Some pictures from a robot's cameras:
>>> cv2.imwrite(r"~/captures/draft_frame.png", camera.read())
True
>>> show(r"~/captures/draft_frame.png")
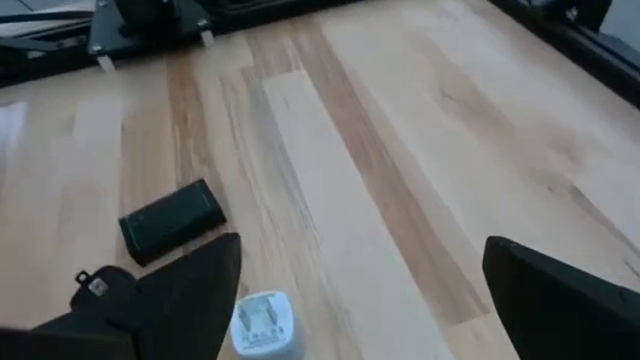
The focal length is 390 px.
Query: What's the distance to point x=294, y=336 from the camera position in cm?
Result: 18.3 cm, roughly.
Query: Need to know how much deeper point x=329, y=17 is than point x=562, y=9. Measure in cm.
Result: The gap is 8.2 cm.
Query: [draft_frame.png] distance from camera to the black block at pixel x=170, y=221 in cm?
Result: It's about 25.7 cm away.
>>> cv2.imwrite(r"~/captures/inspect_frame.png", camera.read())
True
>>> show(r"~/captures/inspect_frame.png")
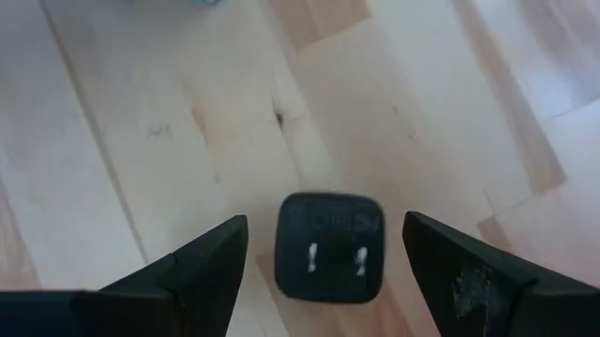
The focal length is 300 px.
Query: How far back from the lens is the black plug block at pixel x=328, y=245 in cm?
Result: It's roughly 8.8 cm from the lens.
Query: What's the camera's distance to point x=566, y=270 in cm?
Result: Its depth is about 12.5 cm.
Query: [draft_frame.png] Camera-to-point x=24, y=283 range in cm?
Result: Approximately 25.5 cm.
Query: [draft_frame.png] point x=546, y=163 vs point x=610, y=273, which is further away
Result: Probably point x=546, y=163.
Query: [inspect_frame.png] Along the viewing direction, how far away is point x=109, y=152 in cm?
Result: It's roughly 13.1 cm from the lens.
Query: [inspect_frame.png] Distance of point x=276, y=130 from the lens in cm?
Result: Roughly 13.1 cm.
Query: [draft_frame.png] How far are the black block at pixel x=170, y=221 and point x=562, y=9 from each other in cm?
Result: About 39.2 cm, straight-line.
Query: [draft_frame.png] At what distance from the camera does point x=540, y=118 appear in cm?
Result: Maybe 30.4 cm.
